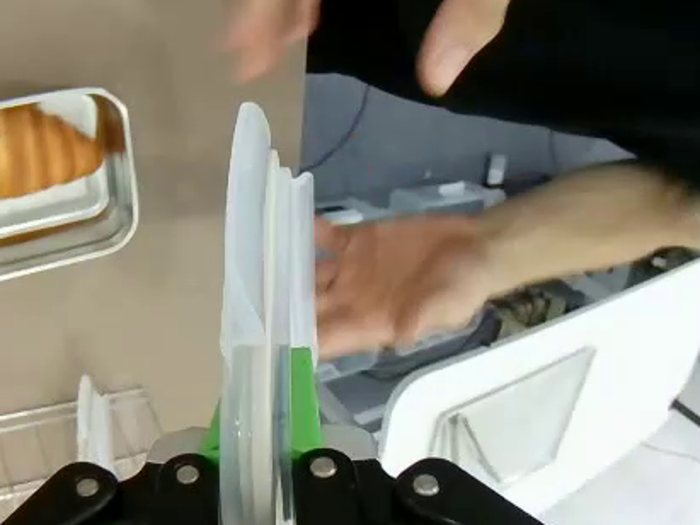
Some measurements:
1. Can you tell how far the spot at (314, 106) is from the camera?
approximately 62.6 inches
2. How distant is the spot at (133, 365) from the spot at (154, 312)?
approximately 2.3 inches
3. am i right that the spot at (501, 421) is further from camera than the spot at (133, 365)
yes
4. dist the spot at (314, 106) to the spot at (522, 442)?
approximately 38.6 inches
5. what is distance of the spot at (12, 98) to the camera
approximately 15.8 inches
